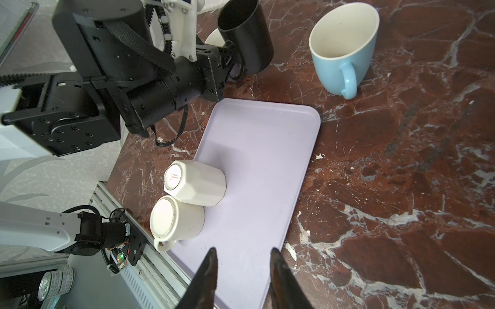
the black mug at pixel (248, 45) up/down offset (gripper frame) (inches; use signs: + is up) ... 4.5
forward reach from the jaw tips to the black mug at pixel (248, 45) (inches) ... 11.5
